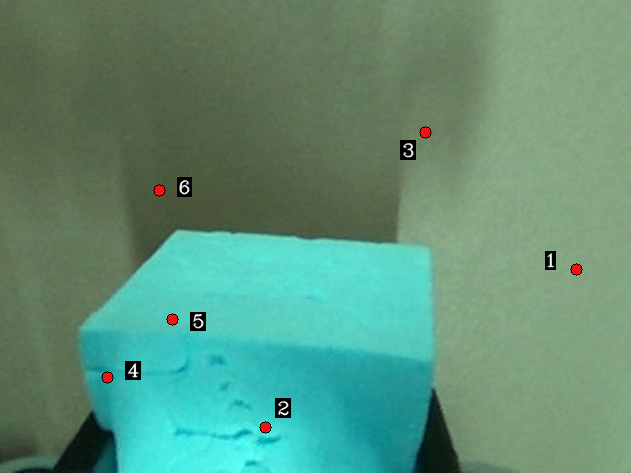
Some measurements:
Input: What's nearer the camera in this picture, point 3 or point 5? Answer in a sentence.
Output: The nearer one is point 5.
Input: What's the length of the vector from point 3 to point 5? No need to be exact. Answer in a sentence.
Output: My estimate is 10 centimeters.
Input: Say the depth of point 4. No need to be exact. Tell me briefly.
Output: Maybe 13 centimeters.
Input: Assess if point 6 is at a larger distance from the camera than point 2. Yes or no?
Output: Yes.
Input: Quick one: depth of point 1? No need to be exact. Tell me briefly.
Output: Maybe 21 centimeters.
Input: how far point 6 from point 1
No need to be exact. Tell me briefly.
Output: 12 centimeters or so.
